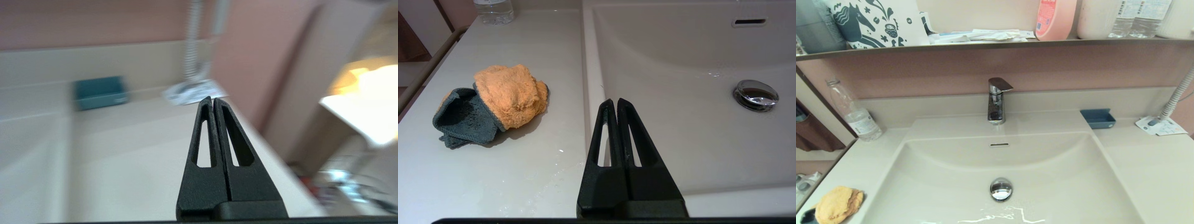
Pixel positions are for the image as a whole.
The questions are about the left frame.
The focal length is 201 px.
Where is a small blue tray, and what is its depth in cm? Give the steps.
Location: (99, 91)
Endpoints: (98, 78), (102, 107)
Apparent size = sqrt((102 - 98)^2 + (107 - 78)^2) = 29 px
True size: about 7.3 cm
Depth = focal length * true size / apparent size = 201 * 7.3 / 29 = 50.6 cm
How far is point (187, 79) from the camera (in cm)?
60.0
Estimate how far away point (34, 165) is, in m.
0.39
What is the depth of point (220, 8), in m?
0.52
